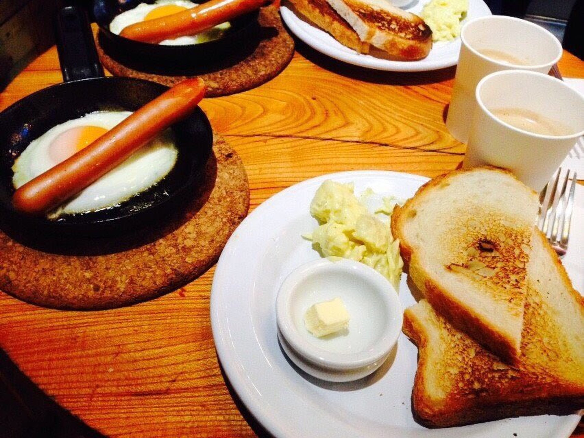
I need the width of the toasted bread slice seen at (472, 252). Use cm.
Around 7.9 cm, I'd say.
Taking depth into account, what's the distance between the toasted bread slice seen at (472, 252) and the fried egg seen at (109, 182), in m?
~0.238 m
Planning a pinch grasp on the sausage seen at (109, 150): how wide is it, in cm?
It's about 2.0 cm across.
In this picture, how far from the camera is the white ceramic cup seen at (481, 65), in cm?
The white ceramic cup seen at (481, 65) sits about 45.3 cm away.
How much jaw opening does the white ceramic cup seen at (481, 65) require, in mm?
Just about 71 mm.
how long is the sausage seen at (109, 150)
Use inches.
around 5.7 in
